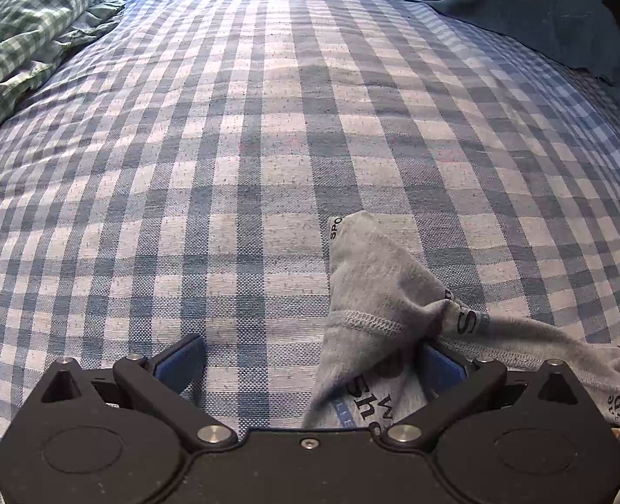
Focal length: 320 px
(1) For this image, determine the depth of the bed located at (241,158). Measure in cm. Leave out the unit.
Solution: 21.5
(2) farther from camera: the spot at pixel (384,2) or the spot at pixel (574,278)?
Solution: spot at pixel (384,2)
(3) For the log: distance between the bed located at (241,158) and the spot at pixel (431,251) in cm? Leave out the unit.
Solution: 13.9
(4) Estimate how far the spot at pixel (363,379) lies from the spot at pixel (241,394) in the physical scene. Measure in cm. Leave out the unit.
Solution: 5.6
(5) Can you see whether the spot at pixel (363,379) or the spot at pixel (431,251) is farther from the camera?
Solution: spot at pixel (431,251)
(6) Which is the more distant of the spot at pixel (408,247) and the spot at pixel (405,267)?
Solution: spot at pixel (408,247)
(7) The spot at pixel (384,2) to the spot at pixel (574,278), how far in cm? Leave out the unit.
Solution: 56.8
